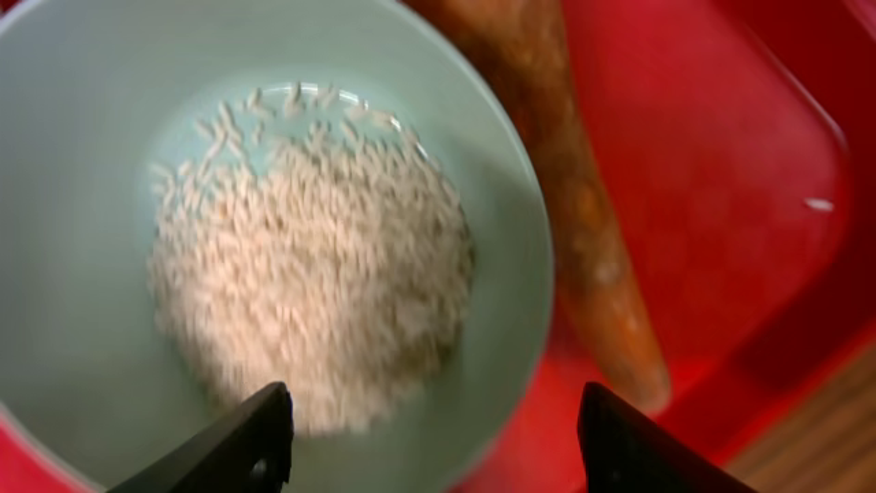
Q1. So the gripper's too close to the orange carrot @ (589, 234) — which way should it move in the image, up or down? Return JSON.
A1. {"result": "down"}

Q2. Would the orange carrot @ (589, 234) be to the right of the fingers in this picture? Return JSON.
A2. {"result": true}

Q3. Tell me the move, in the camera's own directions (left/right, up/down, forward/back), that brings the orange carrot @ (589, 234) to where the pale green bowl @ (82, 163) is. Answer in m. Positive means left and down and forward. Return JSON.
A3. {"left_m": 0.118, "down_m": -0.016, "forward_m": -0.004}

